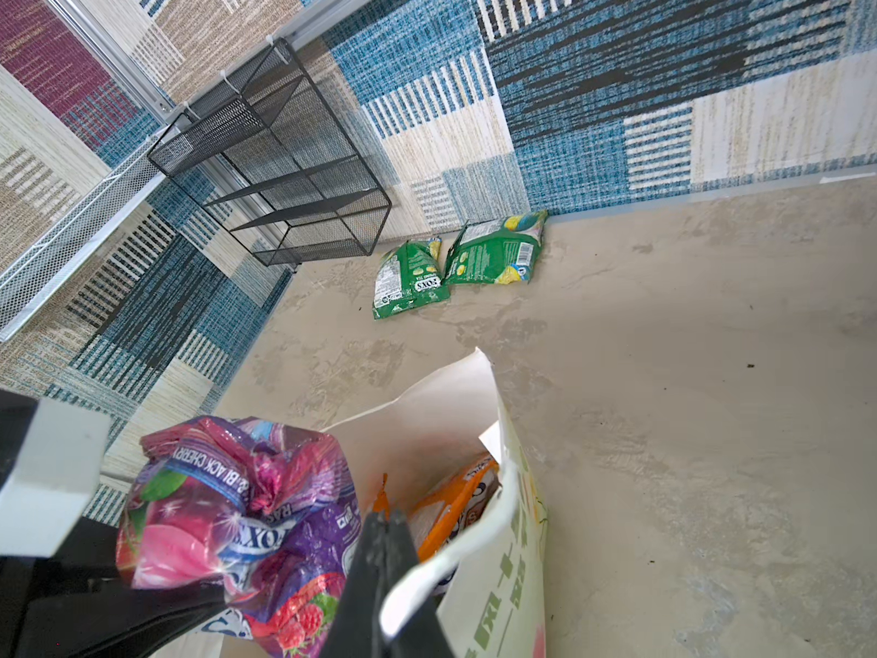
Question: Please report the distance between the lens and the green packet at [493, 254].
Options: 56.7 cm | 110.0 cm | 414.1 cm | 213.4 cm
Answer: 56.7 cm

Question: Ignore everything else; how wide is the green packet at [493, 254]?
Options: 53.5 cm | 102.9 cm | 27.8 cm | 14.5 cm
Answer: 14.5 cm

